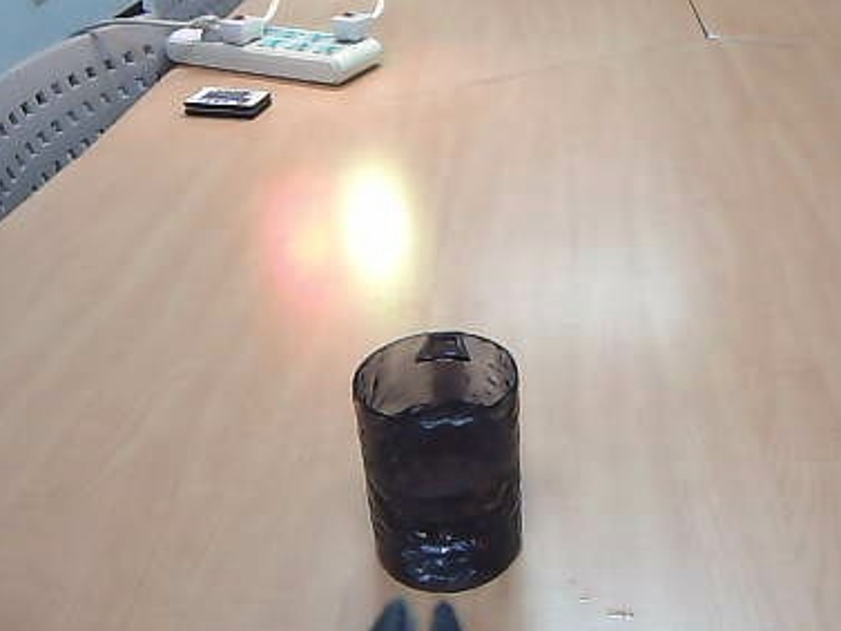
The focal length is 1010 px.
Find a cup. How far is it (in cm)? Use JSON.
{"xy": [440, 460], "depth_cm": 44.5}
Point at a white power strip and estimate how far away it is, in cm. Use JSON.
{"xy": [273, 45], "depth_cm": 126.4}
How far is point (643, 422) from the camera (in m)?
0.590
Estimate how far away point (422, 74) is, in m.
1.239
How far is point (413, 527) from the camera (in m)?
0.461
